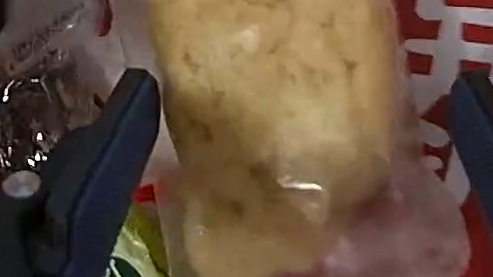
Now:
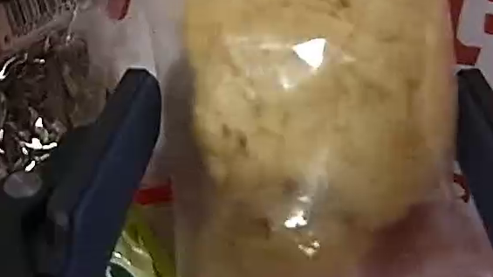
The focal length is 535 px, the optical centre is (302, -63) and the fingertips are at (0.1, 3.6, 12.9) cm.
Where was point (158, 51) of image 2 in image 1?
[128, 58]
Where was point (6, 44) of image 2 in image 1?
[11, 70]
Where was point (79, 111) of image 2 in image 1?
[74, 120]
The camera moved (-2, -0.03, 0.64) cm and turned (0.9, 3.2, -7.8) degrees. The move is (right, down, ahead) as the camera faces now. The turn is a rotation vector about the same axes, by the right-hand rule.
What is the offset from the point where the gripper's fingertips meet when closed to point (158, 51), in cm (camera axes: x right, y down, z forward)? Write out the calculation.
Same point in image 1: (128, 58)
Lens distortion: noticeable, but triangulation still works here
With the camera's turn undone = (128, 58) rotated by (-0.9, -3.2, 7.8) degrees = (78, 42)
Shift in x = 78 - 158 = -80 px
Pixels from centre = 78 - 302 = -224 px
Depth = (focal length × move right - pixels from centre × move ahead) / shift = (535 × (-2) - (-224) × 0.64) / (-80) = (-1070 - (-143.36)) / (-80) = -926.64 / (-80) = 11.6 cm
Right of the camera ≈ -3.3 cm
Down from the camera ≈ 2.6 cm
Offset = (right, down, depth) - fingertips = (-3.3, 2.6, 11.6) - (0.1, 3.6, 12.9) = (-3.4, -1.0, -1.3) cm
Between the fingers? maybe
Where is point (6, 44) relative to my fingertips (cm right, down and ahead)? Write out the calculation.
Same point in image 1: (11, 70)
Lens distortion: too large to triangulate
Estimated depth ≈ 12.3 cm
Right of the camera ≈ -7.8 cm
Down from the camera ≈ 2.8 cm
Offset = (right, down, depth) - fingertips = (-7.8, 2.8, 12.3) - (0.1, 3.6, 12.9) = (-7.9, -0.8, -0.6) cm
Between the fingers? no
